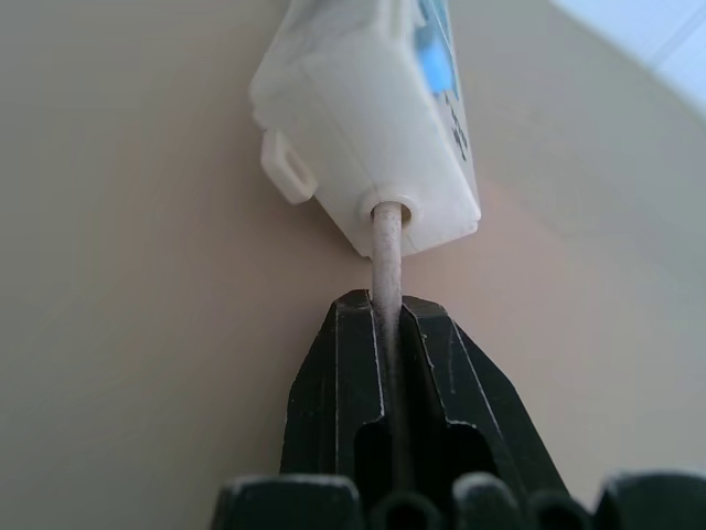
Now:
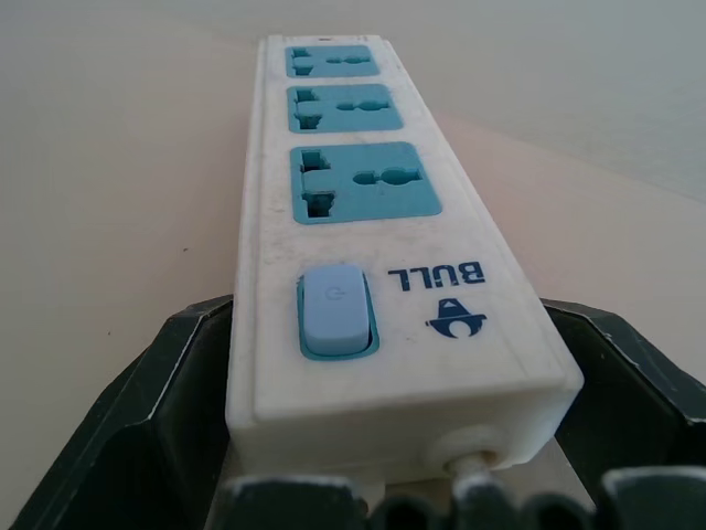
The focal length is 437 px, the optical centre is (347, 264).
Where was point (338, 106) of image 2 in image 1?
out of view
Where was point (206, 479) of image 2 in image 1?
on the gripper
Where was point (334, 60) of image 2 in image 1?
out of view
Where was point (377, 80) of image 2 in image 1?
out of view
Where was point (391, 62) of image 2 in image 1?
out of view
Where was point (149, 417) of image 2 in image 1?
on the gripper
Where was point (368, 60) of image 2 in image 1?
out of view
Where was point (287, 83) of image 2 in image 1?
out of view
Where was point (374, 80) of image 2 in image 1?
out of view
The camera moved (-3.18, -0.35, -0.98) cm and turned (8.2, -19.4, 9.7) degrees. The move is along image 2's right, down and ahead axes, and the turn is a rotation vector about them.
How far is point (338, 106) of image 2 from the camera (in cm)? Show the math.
In image 1: out of view, so can't triangulate
Depth ~ 12.5 cm
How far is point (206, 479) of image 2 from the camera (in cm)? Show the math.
In image 1: it moves with the camera, so can't triangulate
Depth ~ 6.9 cm
